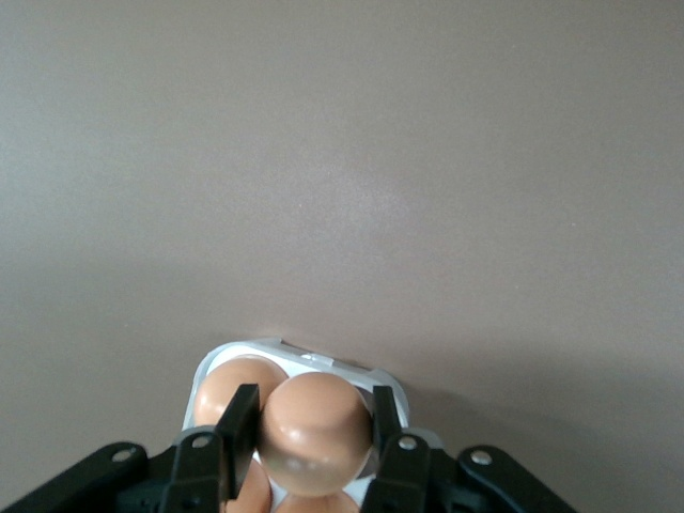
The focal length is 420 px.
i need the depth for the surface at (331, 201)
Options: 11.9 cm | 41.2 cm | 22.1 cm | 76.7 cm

22.1 cm

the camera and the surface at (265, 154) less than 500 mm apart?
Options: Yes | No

Yes

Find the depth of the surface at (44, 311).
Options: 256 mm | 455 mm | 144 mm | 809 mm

256 mm

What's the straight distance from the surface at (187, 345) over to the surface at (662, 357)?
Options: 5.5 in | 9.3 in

9.3 in

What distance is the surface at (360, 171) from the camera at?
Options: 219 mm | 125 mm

219 mm

